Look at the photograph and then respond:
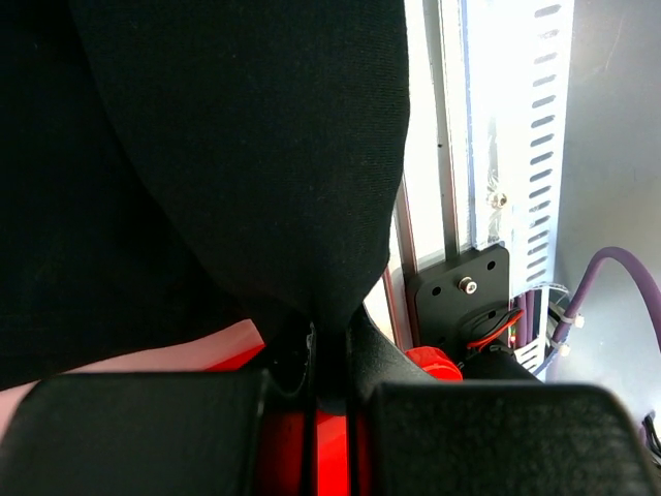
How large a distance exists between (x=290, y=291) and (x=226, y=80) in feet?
0.203

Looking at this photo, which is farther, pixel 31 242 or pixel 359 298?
pixel 31 242

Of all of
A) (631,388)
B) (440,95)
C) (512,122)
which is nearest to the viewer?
(440,95)

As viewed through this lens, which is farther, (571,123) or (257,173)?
(571,123)

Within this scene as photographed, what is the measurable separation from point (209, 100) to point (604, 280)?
33.1 cm

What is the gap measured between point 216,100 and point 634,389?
20.26 inches

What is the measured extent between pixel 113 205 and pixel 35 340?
6.9 centimetres

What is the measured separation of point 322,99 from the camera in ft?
0.340

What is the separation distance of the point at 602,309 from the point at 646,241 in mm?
64

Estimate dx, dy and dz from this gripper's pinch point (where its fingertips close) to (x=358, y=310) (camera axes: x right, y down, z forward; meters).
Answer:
(0.008, 0.000, -0.029)

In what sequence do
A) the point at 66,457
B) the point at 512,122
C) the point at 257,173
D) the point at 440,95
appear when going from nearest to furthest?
the point at 66,457, the point at 257,173, the point at 440,95, the point at 512,122

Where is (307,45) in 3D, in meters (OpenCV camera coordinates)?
(-0.007, -0.050, 0.100)

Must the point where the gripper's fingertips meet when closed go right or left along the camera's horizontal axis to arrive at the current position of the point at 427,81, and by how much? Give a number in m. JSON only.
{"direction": "right", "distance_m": 0.045}

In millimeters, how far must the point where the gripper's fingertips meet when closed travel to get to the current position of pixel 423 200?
99

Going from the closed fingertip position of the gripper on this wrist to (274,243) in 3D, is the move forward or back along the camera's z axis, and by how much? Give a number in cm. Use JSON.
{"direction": "back", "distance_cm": 3.0}

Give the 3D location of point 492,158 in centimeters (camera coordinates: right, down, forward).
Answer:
(8.7, -5.1, 22.4)

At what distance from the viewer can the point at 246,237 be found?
0.124m

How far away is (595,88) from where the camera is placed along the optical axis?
0.763 feet

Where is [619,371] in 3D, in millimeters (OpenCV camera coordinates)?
(281, 121, 398)

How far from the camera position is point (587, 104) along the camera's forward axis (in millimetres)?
235

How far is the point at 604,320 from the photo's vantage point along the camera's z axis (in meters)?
0.345

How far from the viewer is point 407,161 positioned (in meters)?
0.207

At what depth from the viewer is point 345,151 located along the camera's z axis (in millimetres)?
108

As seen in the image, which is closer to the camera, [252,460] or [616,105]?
[252,460]

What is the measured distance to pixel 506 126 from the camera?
220mm

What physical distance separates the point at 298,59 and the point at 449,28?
0.118 meters

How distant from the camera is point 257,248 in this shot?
123 mm
